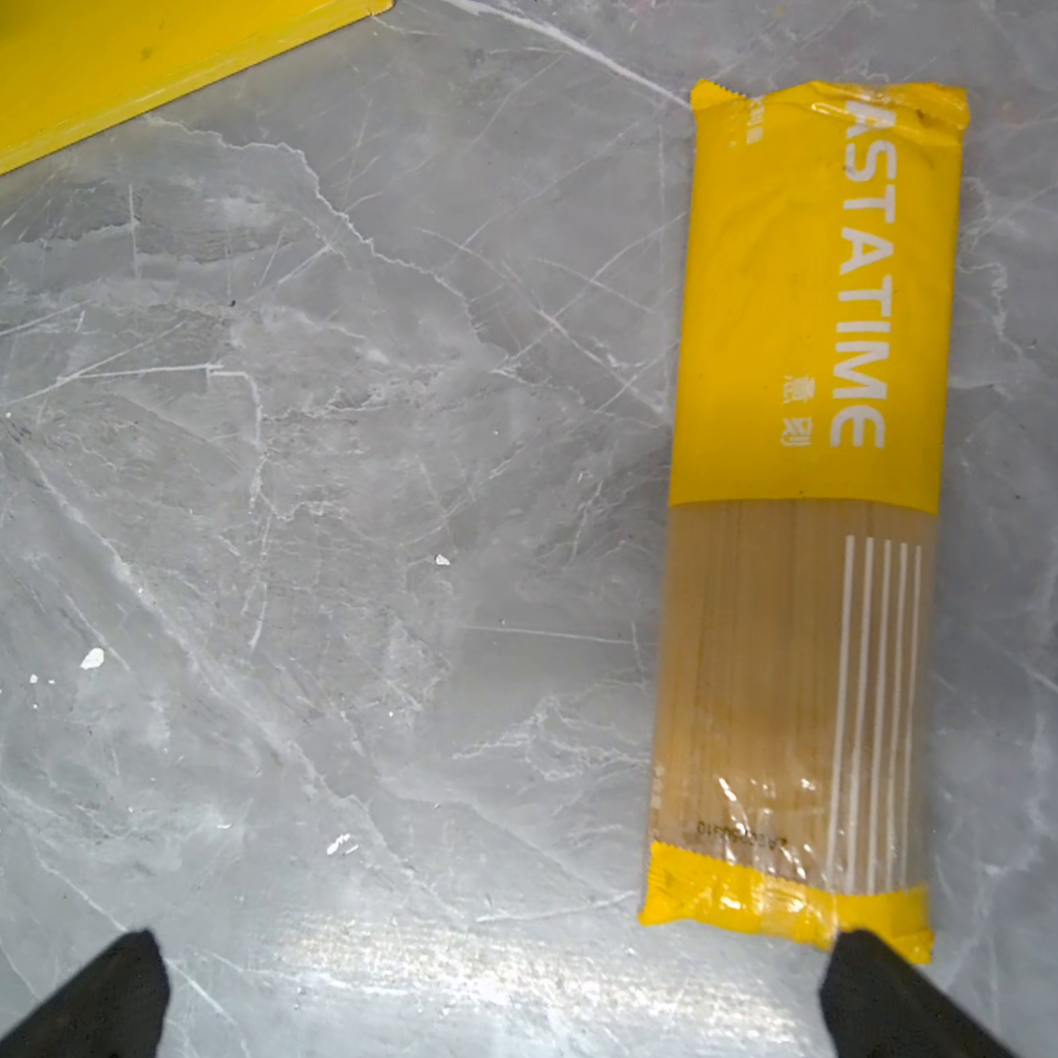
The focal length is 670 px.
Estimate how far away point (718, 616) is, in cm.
21.8
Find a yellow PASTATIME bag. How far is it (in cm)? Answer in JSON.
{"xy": [790, 824], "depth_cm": 19.9}
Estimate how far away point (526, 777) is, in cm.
25.2
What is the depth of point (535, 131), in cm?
28.7
